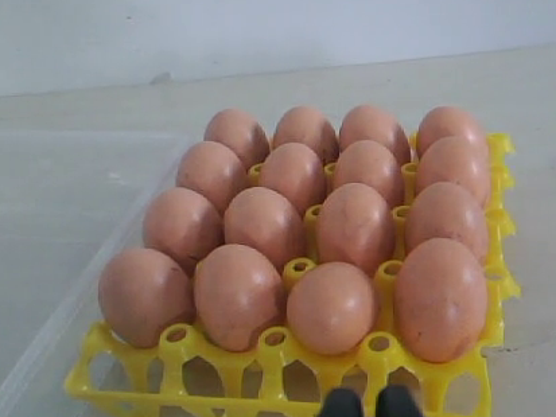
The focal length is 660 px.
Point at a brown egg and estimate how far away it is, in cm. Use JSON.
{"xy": [143, 289], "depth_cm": 31.5}
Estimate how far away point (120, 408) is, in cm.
32.5
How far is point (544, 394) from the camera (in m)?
0.33
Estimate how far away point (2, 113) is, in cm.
64.3
